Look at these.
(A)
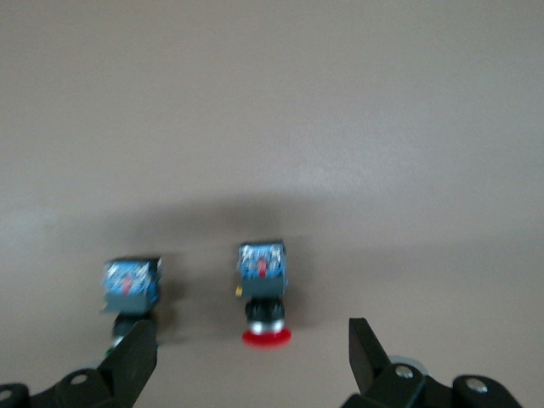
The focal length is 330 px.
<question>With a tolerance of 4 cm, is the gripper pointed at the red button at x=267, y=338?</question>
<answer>No</answer>
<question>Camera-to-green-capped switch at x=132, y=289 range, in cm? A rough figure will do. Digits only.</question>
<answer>25</answer>
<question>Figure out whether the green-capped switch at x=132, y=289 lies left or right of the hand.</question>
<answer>left</answer>
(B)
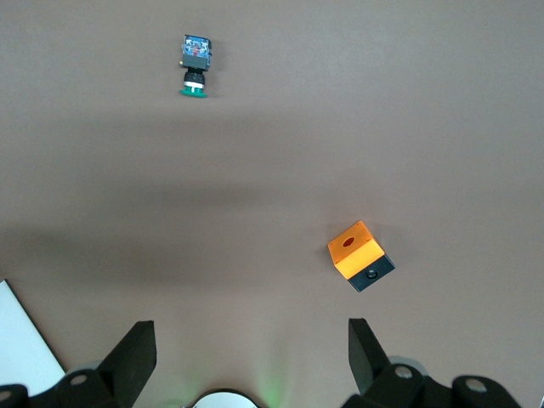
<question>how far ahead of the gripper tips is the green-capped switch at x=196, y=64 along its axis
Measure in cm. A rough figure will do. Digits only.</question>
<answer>32</answer>
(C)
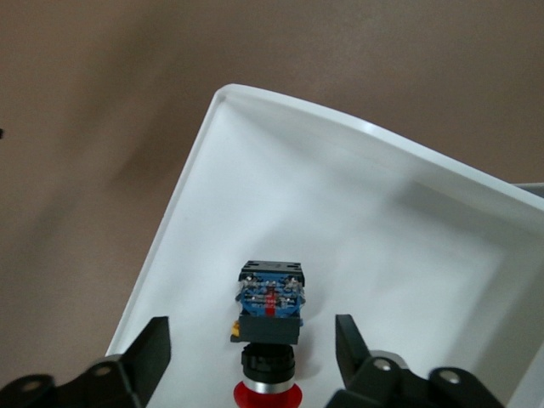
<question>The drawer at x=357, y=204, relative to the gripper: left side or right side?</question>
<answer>right</answer>
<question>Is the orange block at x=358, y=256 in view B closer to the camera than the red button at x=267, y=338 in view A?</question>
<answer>No</answer>
